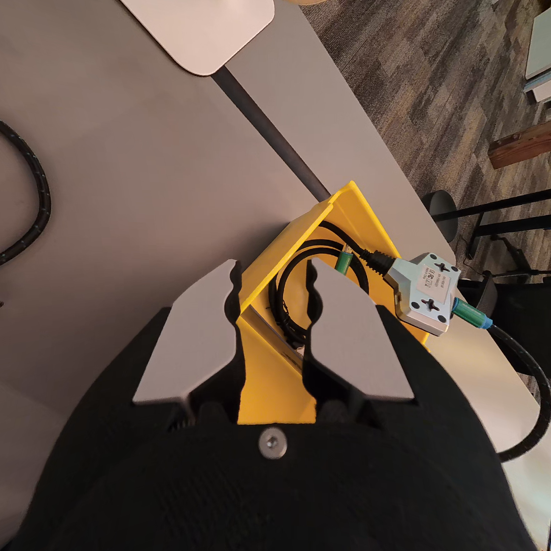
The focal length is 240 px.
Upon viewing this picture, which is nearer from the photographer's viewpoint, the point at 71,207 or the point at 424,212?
the point at 71,207

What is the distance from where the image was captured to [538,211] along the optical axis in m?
2.855

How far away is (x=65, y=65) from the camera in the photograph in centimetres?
20.0

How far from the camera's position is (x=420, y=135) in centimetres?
168.1

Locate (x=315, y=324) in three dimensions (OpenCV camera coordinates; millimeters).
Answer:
(14, 18, 86)

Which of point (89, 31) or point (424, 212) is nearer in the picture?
point (89, 31)

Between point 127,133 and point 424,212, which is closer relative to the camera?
point 127,133

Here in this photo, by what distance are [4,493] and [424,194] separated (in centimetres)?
209.9

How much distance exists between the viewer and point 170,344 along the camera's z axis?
7.8 cm

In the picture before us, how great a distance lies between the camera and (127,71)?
0.726ft

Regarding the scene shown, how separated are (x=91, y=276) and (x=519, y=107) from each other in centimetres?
406.6

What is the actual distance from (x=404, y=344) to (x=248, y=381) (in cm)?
23.3

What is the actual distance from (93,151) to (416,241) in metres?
0.479

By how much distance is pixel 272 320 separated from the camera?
289 mm

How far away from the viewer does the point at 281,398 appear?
0.294 metres

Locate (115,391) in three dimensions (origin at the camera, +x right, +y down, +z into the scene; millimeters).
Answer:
(-43, 31, 64)

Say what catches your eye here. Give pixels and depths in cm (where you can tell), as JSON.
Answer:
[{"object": "grey table", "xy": [130, 160], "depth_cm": 22.2}, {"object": "green-plugged cable", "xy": [470, 315]}, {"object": "loose green plug", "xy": [345, 262], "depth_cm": 26.0}, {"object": "yellow bin", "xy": [287, 243]}, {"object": "grey HDMI switch", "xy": [420, 299], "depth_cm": 20.8}, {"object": "braided black cable", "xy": [45, 207]}]

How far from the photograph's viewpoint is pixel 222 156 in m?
0.264
